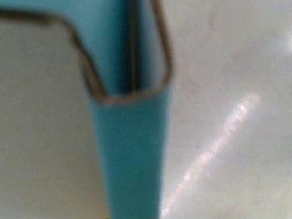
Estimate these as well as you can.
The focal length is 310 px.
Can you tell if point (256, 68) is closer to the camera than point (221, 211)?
Yep
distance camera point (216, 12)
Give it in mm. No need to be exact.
166 millimeters
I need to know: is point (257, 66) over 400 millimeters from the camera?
Nope
